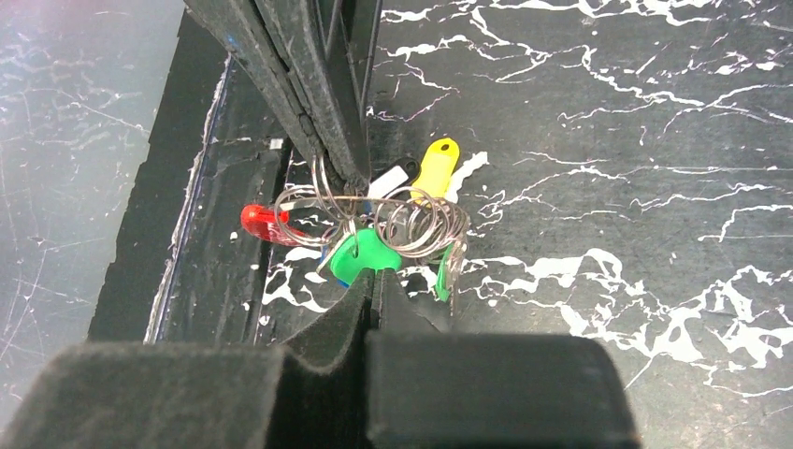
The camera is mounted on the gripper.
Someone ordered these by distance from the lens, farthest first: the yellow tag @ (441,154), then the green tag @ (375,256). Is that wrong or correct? Correct.
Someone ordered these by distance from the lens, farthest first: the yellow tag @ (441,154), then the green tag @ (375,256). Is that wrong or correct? Correct.
